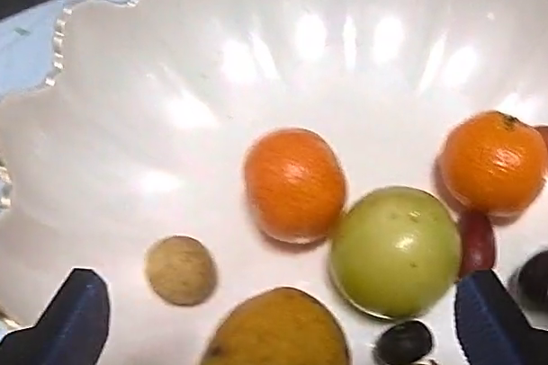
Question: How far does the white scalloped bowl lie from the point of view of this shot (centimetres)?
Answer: 27.9cm

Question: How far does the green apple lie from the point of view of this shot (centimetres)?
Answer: 17.7cm

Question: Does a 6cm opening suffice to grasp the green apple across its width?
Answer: yes

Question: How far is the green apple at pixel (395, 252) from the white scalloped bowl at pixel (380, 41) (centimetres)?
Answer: 13.4cm

